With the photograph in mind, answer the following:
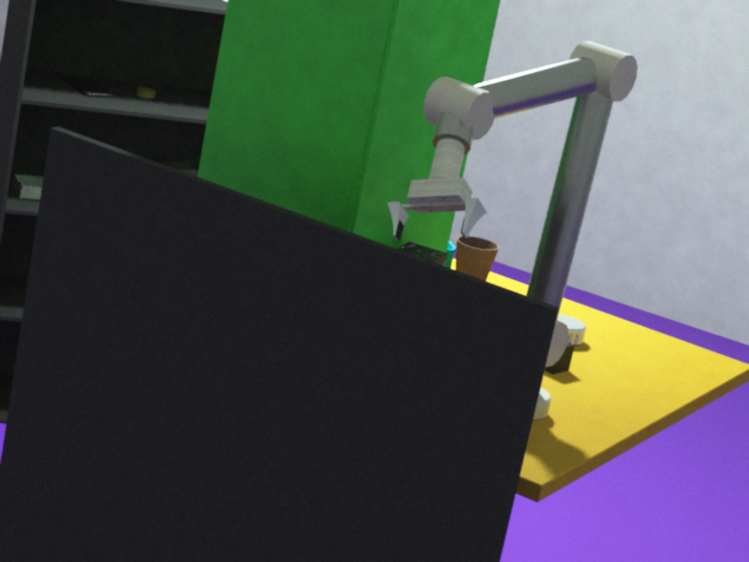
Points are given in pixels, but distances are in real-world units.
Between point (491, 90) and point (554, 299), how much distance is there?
39.5cm

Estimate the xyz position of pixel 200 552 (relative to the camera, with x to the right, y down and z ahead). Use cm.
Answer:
(-28.4, 44.3, 338.0)

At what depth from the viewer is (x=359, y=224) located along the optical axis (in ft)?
11.30

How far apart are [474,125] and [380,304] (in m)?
0.32

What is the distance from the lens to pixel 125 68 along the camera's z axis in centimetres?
496.4

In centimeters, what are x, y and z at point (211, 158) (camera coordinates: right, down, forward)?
(-28.5, -21.3, 361.5)

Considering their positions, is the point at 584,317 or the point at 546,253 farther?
the point at 584,317

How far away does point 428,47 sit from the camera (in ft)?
11.24

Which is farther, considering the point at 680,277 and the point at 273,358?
the point at 680,277

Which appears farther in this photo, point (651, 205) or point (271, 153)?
point (651, 205)

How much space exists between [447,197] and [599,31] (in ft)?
11.95

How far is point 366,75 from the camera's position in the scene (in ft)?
11.08

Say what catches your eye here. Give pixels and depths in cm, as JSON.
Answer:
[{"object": "cup", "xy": [476, 256], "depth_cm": 408.7}]

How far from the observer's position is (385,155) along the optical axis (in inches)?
135.21

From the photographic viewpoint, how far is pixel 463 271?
410.8cm

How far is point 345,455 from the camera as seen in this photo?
3204mm

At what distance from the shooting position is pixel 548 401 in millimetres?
3469

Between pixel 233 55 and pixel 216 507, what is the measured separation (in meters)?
0.78
